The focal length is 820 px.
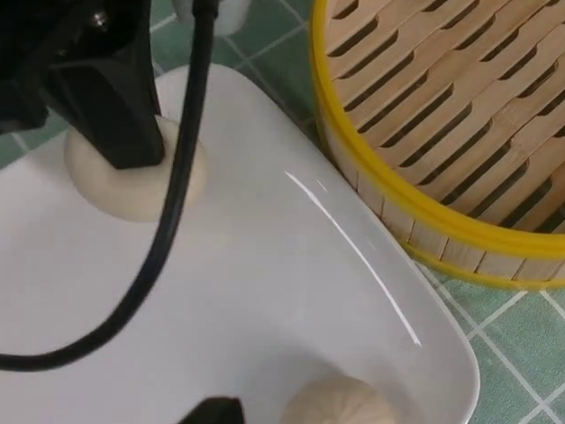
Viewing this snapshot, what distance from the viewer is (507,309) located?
0.406 metres

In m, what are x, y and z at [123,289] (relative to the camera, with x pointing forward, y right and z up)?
(0.422, -0.078, -0.039)

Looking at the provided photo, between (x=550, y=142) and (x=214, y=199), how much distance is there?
0.177 metres

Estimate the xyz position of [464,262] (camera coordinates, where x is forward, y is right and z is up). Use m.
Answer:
(0.389, 0.088, -0.025)

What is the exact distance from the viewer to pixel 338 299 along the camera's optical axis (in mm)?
408

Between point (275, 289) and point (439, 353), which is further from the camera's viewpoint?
point (275, 289)

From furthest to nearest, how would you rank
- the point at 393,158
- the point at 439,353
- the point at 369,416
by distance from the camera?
the point at 393,158
the point at 439,353
the point at 369,416

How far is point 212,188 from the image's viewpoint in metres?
0.438

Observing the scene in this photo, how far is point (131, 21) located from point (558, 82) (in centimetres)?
22.3

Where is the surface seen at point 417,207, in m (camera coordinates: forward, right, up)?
(0.363, 0.060, 0.002)

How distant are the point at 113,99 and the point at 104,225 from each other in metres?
0.118

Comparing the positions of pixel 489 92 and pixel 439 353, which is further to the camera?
pixel 489 92

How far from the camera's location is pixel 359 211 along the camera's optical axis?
0.409m

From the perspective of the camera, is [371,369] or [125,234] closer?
[371,369]

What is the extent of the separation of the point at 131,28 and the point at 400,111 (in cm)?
15.3

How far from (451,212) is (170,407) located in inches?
6.40

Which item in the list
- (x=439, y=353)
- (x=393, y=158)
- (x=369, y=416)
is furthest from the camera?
(x=393, y=158)

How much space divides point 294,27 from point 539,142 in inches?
6.23

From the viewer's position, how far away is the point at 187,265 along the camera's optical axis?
42.4cm

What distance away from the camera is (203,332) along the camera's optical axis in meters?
0.410

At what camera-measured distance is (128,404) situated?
1.313ft

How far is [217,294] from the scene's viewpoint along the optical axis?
1.367ft

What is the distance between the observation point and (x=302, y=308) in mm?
409
